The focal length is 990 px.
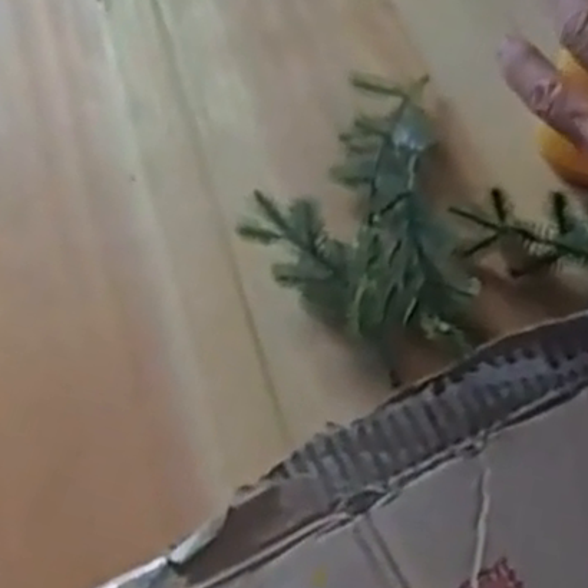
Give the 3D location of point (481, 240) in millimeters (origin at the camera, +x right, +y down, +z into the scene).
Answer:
(78, -22, 409)

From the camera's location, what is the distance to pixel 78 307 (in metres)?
0.407

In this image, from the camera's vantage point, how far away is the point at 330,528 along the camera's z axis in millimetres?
349

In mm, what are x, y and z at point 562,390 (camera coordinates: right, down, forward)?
(102, 37, 371)

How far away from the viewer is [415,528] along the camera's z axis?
0.348 meters

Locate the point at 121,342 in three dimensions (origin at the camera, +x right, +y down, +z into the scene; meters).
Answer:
(-0.067, 0.018, 0.398)

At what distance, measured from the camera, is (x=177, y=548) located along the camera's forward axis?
342 millimetres

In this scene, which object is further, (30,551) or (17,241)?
(17,241)

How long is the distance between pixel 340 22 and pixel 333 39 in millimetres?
14

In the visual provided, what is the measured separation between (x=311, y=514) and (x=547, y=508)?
8.2 cm

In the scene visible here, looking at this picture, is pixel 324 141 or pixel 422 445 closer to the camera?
pixel 422 445

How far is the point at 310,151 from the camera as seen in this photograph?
1.473 feet

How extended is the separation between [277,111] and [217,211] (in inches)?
2.51

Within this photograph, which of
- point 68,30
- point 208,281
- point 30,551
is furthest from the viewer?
point 68,30

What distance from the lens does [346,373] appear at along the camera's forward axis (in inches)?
15.36

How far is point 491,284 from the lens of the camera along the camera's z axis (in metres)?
0.409

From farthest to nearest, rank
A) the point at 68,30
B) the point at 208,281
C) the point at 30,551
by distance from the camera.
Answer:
the point at 68,30 > the point at 208,281 > the point at 30,551

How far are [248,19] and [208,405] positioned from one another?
21.7 cm

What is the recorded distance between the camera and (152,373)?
1.278ft

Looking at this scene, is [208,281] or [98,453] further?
[208,281]

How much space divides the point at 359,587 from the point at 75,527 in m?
0.100

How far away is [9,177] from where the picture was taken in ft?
1.462

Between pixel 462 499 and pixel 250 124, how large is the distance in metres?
0.203
